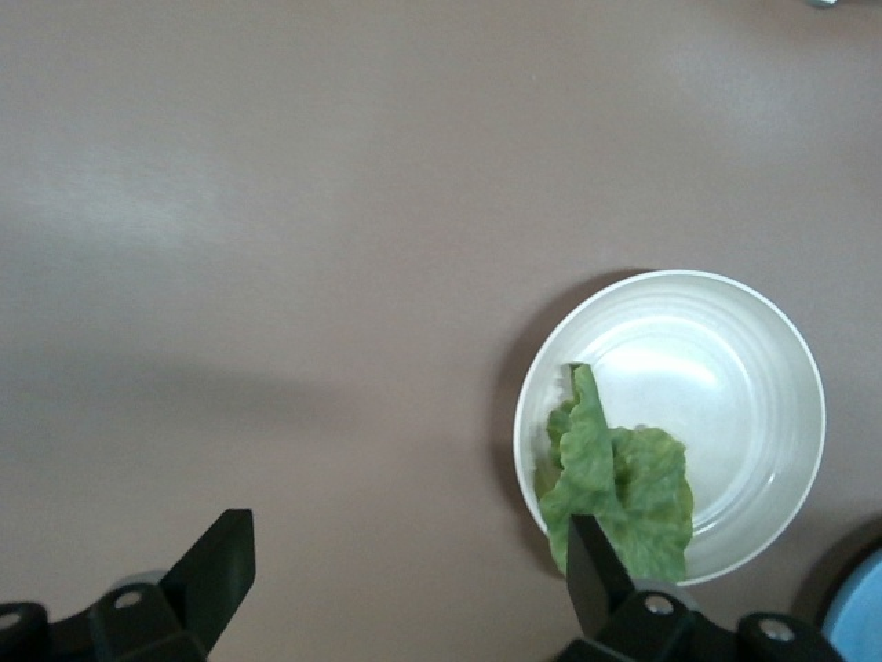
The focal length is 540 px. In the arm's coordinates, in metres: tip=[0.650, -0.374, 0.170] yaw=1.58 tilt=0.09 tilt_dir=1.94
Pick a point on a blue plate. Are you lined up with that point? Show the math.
Blue plate: pixel (852, 624)
Spot straight below the gripper: (407, 420)
Offset right in the image ≈ 0.296 m
Offset up in the image ≈ -0.148 m
Image right, in the arm's axes = (cos(yaw), sin(yaw)) = (cos(1.58), sin(1.58)) = (-0.009, 1.000)
Image up, in the arm's axes = (-sin(yaw), cos(yaw)) = (-1.000, -0.009)
Move = offset right · image right + offset up · image up = 0.296 · (-0.009, 1.000) + (-0.148) · (-1.000, -0.009) = (0.145, 0.297) m
Goal = tip + move = (0.650, -0.374) + (0.145, 0.297) = (0.795, -0.077) m
Distance to move = √(0.145² + 0.297²) = 0.331 m
Lined up (within 0.02 m)? 0.331 ≥ 0.02, so no
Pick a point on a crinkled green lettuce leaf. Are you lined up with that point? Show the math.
Crinkled green lettuce leaf: pixel (623, 476)
Spot straight below the gripper: (407, 420)
Offset right in the image ≈ 0.137 m
Offset up in the image ≈ -0.039 m
Image right, in the arm's axes = (cos(yaw), sin(yaw)) = (cos(1.58), sin(1.58)) = (-0.009, 1.000)
Image up, in the arm's axes = (-sin(yaw), cos(yaw)) = (-1.000, -0.009)
Move = offset right · image right + offset up · image up = 0.137 · (-0.009, 1.000) + (-0.039) · (-1.000, -0.009) = (0.038, 0.137) m
Goal = tip + move = (0.650, -0.374) + (0.038, 0.137) = (0.688, -0.237) m
Distance to move = √(0.038² + 0.137²) = 0.142 m
Lined up (within 0.02 m)? 0.142 ≥ 0.02, so no
